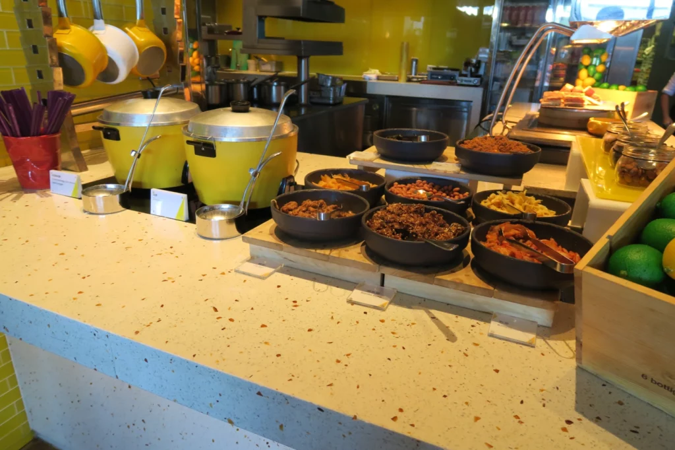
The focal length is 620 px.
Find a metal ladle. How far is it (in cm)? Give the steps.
Position in the image: (235, 214)
Endpoints: (209, 237), (293, 90)
Size in pixels = sqrt((293 - 209)**2 + (237 - 90)**2) = 169 px
Actual size ~ 35.5 cm
Distance from the camera = focal length * actual size / size in pixels = 620 * 35.5 / 169 = 130.2 cm
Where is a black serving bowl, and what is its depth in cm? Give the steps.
Position in the image: (524, 267)
Endpoints: (474, 256), (582, 256)
Size in pixels = 582 - 474 = 108 px
Actual size ~ 17.7 cm
Distance from the camera = focal length * actual size / size in pixels = 620 * 17.7 / 108 = 101.6 cm
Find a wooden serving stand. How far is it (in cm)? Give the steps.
Position in the image: (404, 277)
Endpoints: (242, 236), (556, 309)
Size in pixels = sqrt((556 - 242)**2 + (309 - 236)**2) = 322 px
Actual size ~ 56.3 cm
Distance from the camera = focal length * actual size / size in pixels = 620 * 56.3 / 322 = 108.4 cm
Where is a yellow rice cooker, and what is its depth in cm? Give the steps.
Position in the image: (240, 154)
Endpoints: (186, 156), (296, 151)
Size in pixels = sqrt((296 - 186)**2 + (156 - 151)**2) = 110 px
Actual size ~ 24.2 cm
Distance from the camera = focal length * actual size / size in pixels = 620 * 24.2 / 110 = 136.4 cm
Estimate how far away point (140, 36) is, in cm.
180.2
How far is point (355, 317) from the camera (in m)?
1.042
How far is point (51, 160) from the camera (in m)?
1.542
